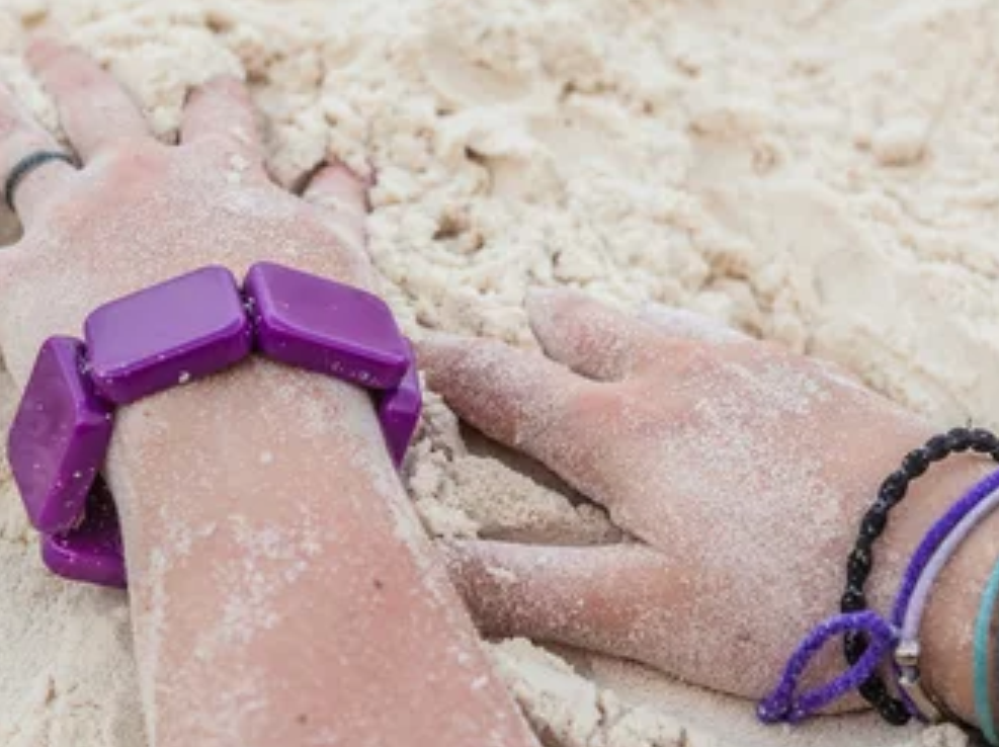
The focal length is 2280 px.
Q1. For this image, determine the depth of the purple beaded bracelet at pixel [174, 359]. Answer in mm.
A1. 452 millimetres.

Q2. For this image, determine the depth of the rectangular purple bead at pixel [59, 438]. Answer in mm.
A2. 452 millimetres.

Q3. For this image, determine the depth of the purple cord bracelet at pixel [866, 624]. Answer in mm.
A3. 446 millimetres.

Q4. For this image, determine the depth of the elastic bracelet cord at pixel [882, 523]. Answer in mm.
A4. 458 millimetres.

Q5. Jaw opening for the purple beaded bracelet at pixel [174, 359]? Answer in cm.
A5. 8.0 centimetres

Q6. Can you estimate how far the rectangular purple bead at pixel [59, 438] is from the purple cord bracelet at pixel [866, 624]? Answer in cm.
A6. The distance is about 16.4 centimetres.

